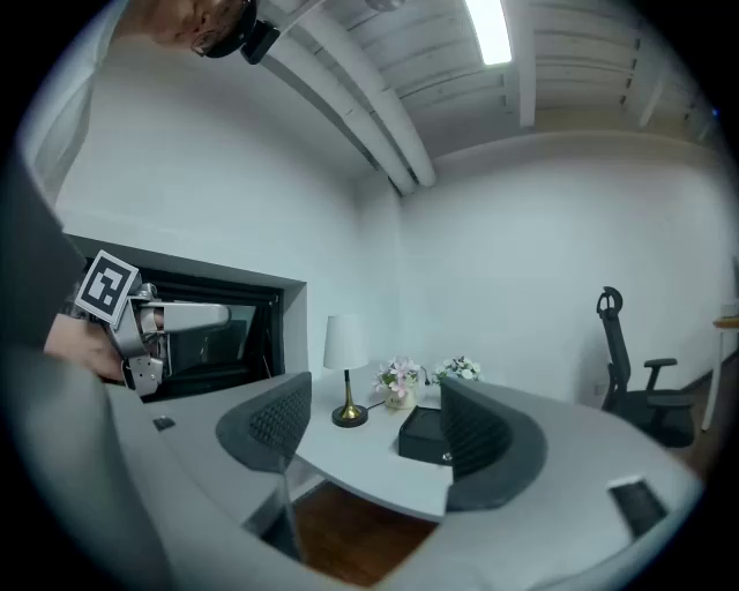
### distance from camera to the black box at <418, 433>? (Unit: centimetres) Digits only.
33.5

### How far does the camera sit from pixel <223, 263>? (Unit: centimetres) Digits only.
64.1

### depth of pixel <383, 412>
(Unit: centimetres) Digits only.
56.4

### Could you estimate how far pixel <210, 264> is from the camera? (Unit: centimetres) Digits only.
61.0

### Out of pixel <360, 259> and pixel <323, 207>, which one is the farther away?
pixel <360, 259>

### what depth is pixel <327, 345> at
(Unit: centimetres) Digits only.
53.1

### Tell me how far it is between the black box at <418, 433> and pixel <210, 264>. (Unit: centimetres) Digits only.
98.5

